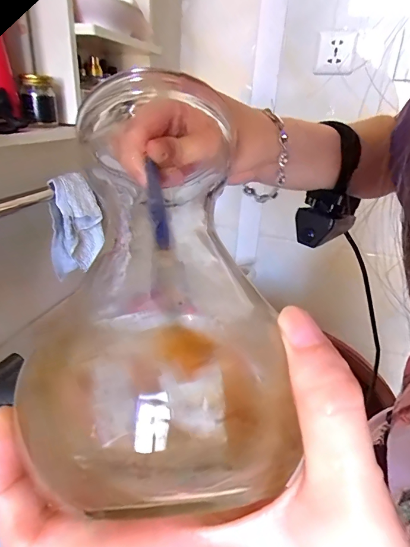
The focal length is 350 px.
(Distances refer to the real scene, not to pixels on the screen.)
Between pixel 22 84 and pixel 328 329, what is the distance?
0.953 meters

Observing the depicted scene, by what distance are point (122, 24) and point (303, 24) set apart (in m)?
0.520

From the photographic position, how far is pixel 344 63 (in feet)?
2.623

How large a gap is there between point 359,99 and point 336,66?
0.091 meters

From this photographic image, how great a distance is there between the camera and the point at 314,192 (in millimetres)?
306

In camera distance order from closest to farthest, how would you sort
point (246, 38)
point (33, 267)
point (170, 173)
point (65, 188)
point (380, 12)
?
1. point (170, 173)
2. point (65, 188)
3. point (33, 267)
4. point (380, 12)
5. point (246, 38)

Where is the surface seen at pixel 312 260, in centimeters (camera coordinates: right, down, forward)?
(31.0, -3.8, 101.7)

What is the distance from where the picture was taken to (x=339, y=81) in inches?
32.07

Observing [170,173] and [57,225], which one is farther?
[57,225]

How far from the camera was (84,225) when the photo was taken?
0.497m

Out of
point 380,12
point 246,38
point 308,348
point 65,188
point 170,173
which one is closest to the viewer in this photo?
point 308,348

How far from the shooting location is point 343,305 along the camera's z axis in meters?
1.053

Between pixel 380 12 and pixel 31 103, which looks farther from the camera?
pixel 380 12

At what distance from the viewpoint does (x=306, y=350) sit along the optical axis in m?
0.092

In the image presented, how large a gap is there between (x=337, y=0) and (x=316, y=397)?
960 mm

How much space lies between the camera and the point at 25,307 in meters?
0.576

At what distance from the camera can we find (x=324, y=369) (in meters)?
0.088

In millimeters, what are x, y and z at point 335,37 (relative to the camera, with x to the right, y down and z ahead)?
(287, -518, 778)

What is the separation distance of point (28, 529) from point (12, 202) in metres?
0.369

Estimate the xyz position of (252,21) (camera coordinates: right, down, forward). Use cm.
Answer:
(12.9, -67.8, 95.2)

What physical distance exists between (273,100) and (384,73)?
244mm

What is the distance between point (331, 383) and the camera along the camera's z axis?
0.086 meters

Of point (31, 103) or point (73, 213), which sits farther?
point (73, 213)
